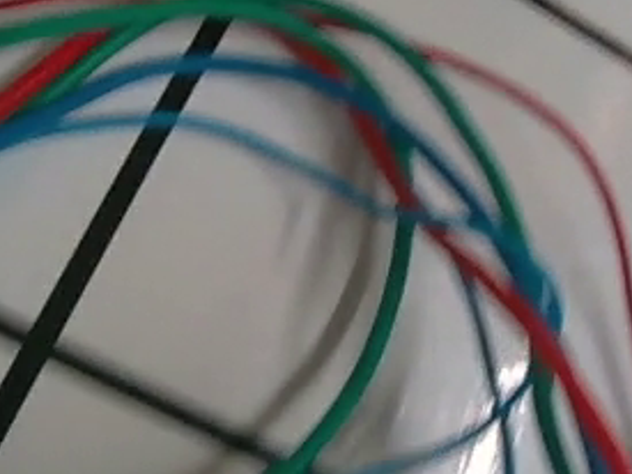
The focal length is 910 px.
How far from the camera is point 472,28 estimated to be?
168 mm

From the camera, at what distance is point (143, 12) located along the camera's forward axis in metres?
0.146

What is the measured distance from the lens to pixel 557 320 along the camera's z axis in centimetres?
15.2

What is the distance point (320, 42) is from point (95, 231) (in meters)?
0.050

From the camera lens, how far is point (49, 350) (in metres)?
0.129

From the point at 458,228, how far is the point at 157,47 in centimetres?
5.8

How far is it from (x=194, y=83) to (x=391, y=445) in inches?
2.58

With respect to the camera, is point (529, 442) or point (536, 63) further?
point (536, 63)

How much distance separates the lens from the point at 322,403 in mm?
140

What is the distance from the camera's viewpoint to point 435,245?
5.99 inches

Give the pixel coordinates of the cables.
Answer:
[276, 143]

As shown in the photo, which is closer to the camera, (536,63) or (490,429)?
(490,429)

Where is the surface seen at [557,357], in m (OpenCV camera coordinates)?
(0.038, 0.019, 0.143)

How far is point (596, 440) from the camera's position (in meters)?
0.151

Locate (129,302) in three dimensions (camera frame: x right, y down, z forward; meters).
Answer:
(-0.028, 0.010, 0.135)

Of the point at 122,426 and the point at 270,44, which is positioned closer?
the point at 122,426

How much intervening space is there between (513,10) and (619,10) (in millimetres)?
24

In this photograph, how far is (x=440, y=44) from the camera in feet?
0.541
